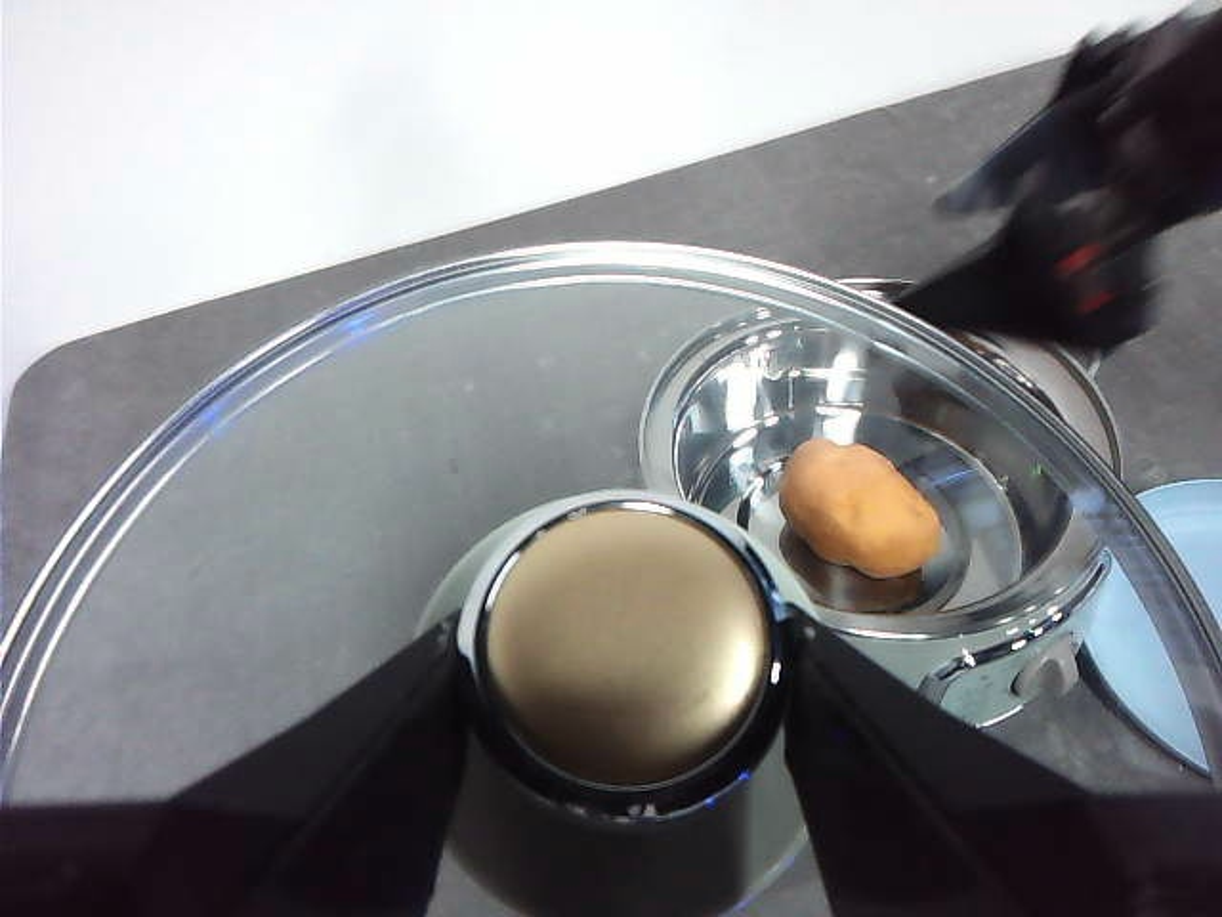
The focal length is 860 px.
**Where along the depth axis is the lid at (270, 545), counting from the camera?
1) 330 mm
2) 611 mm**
2

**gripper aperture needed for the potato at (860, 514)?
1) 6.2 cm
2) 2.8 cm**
1

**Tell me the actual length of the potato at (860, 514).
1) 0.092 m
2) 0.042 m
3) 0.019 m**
1

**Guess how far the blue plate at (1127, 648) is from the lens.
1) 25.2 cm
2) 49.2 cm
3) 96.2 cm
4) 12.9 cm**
2

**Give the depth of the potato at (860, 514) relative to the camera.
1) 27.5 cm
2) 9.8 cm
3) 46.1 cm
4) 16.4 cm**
3

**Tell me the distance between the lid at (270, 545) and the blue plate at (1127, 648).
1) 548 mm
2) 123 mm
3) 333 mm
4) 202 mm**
1

